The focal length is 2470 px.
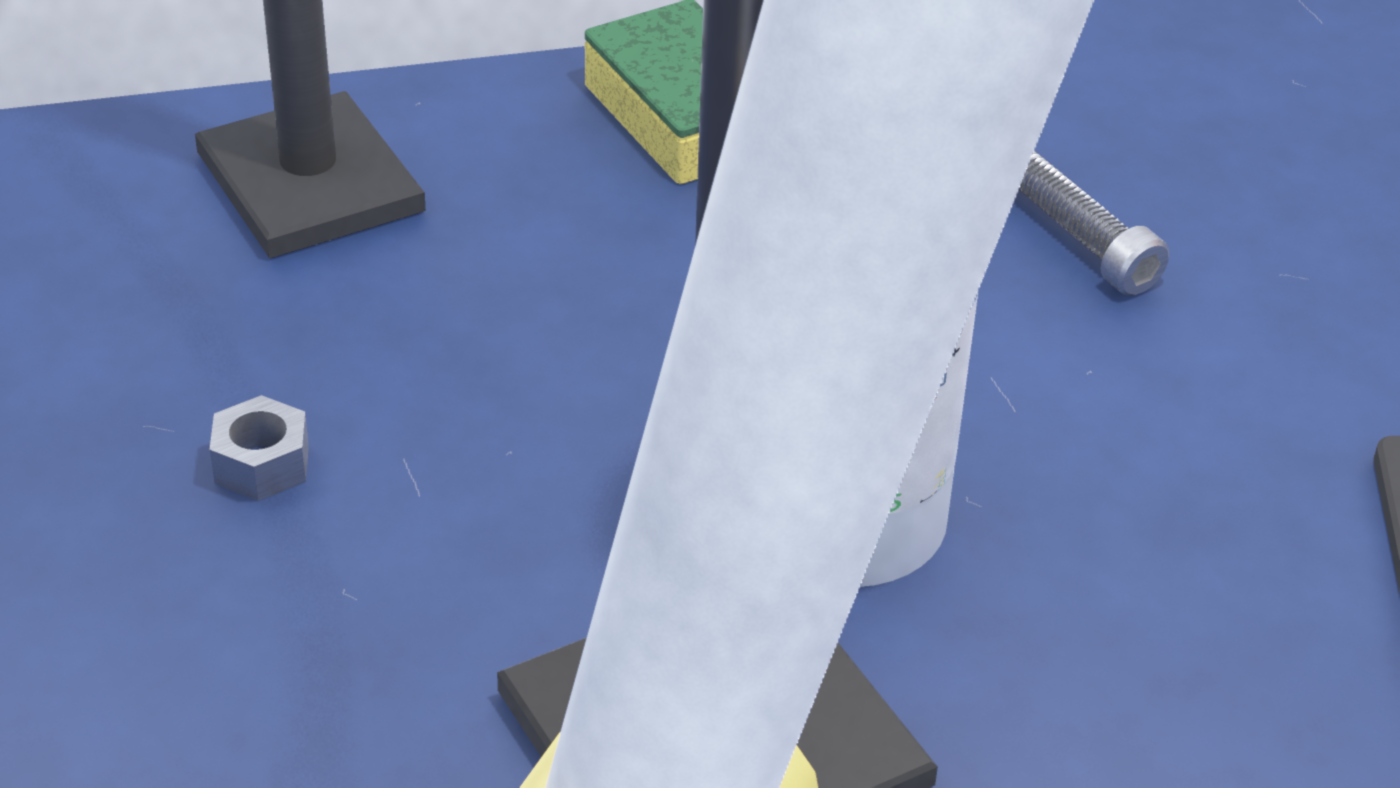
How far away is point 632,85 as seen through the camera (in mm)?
1222

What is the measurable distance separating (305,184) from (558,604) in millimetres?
290

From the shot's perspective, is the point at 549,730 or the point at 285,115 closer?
the point at 549,730

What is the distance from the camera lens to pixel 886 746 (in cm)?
93.1

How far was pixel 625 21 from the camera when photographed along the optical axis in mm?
1259

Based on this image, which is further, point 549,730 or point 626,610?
point 549,730

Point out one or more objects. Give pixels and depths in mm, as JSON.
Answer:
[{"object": "nut", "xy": [262, 464], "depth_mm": 1030}]

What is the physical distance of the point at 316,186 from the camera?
1181 millimetres

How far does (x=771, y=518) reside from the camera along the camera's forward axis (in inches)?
21.50

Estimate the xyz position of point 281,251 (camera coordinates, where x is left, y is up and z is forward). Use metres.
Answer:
(0.197, 0.067, 1.161)

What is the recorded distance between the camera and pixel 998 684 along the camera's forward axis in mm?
976

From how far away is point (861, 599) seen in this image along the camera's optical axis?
100.9 cm

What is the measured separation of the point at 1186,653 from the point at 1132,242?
23.0 cm

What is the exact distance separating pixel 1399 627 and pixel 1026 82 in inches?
23.95

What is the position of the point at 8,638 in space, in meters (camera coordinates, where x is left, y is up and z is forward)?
(0.274, -0.097, 0.980)

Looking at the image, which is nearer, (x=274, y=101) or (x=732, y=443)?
(x=732, y=443)

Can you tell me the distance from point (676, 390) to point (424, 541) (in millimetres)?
499

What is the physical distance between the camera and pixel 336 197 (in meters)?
1.175
